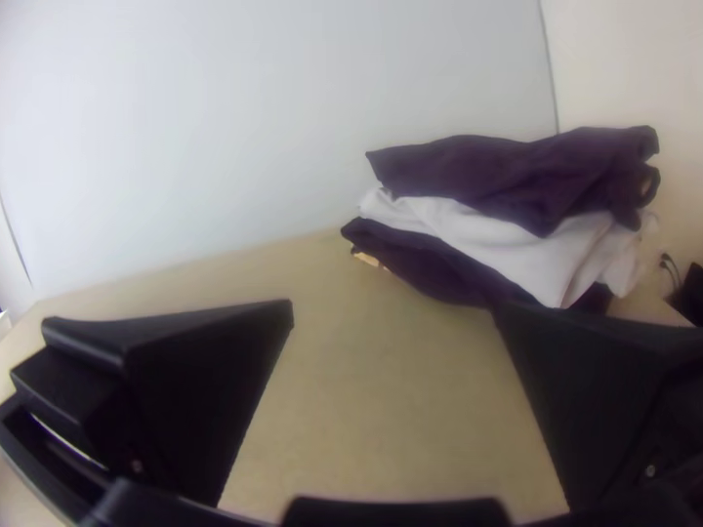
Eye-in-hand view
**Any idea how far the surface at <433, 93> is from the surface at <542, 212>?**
53.3 cm.

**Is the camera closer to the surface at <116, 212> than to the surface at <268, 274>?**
No.

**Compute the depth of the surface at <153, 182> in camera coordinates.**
69.6 cm.

